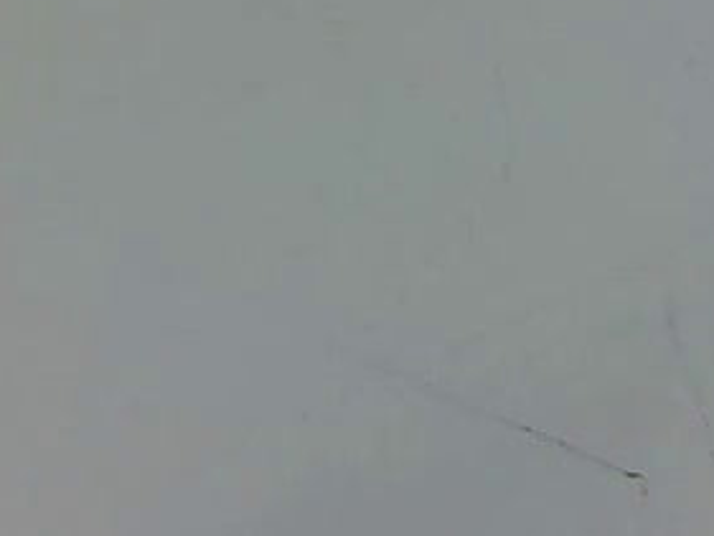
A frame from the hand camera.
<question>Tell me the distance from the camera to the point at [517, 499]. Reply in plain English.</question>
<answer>From the lens, the point at [517, 499] is about 54.0 cm away.</answer>
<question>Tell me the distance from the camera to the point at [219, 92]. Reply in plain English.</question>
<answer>The image puts the point at [219, 92] at a depth of 49.5 cm.</answer>
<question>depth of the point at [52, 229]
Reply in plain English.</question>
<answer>The distance from the camera to the point at [52, 229] comes out to 47.9 cm.</answer>
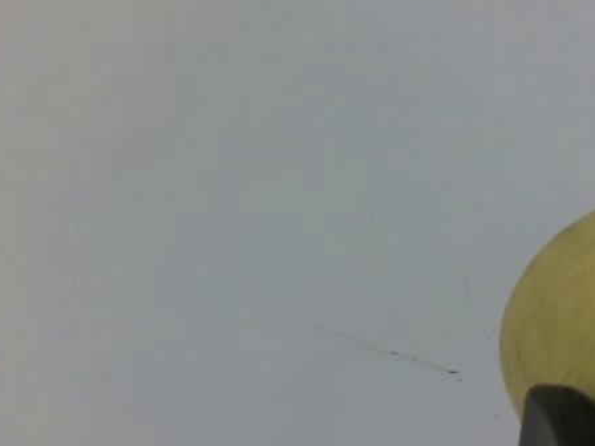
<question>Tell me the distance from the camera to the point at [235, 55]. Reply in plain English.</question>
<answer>From the lens, the point at [235, 55] is about 50.0 cm away.</answer>
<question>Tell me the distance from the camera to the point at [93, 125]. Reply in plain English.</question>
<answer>The image puts the point at [93, 125] at a depth of 47.0 cm.</answer>
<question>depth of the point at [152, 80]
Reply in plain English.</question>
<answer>The distance from the camera to the point at [152, 80] comes out to 48.2 cm.</answer>
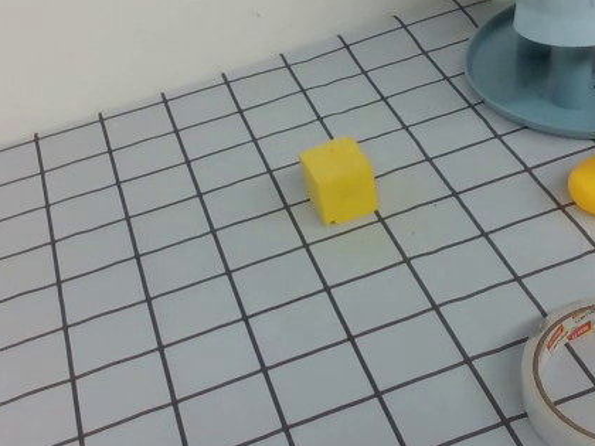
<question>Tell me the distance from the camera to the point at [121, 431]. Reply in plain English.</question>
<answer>From the lens, the point at [121, 431] is about 42.7 cm away.</answer>
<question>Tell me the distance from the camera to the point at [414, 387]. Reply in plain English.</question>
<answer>The image puts the point at [414, 387] at a depth of 41.4 cm.</answer>
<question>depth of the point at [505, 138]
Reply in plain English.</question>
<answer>The distance from the camera to the point at [505, 138] comes out to 54.9 cm.</answer>
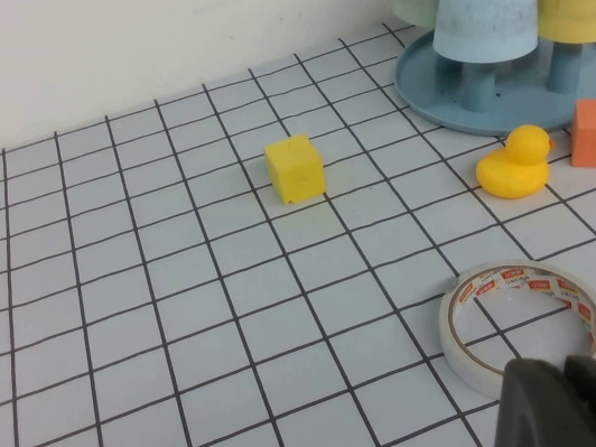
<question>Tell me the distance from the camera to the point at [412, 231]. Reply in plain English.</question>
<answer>From the lens, the point at [412, 231] is about 47.5 cm away.</answer>
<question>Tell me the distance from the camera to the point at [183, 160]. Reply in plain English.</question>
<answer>The image puts the point at [183, 160] at a depth of 57.6 cm.</answer>
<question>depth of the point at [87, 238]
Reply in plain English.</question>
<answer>The distance from the camera to the point at [87, 238] comes out to 52.1 cm.</answer>
